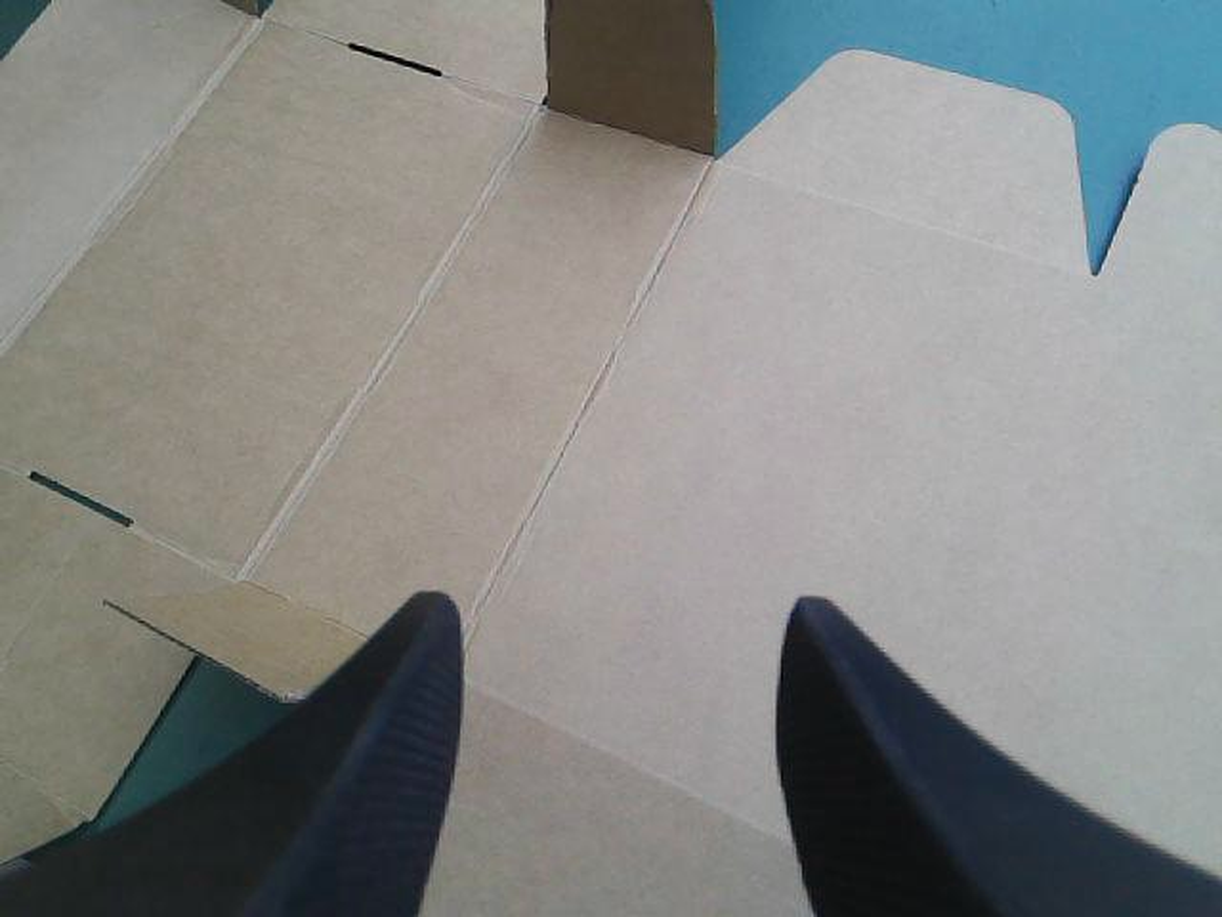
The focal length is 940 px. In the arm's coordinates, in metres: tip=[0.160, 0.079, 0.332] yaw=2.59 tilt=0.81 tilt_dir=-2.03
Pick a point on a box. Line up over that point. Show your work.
Box: pixel (858, 423)
Where the gripper would land: (672, 797)
Gap right in the image ≈ 0.083 m
Gap up in the image ≈ 0.150 m
Image right, in the arm's axes = (cos(yaw), sin(yaw)) = (cos(2.59), sin(2.59)) = (-0.852, 0.524)
Image up, in the arm's axes = (-sin(yaw), cos(yaw)) = (-0.524, -0.852)
Move = gap right · image right + gap up · image up = 0.083 · (-0.852, 0.524) + 0.150 · (-0.524, -0.852) = (-0.149, -0.084) m
New position = tip + move = (0.160, 0.079) + (-0.149, -0.084) = (0.011, -0.005) m
Distance to move = √((-0.149)² + (-0.084)²) = 0.171 m
Lined up already (within 0.02 m)? 0.171 ≥ 0.02, so no
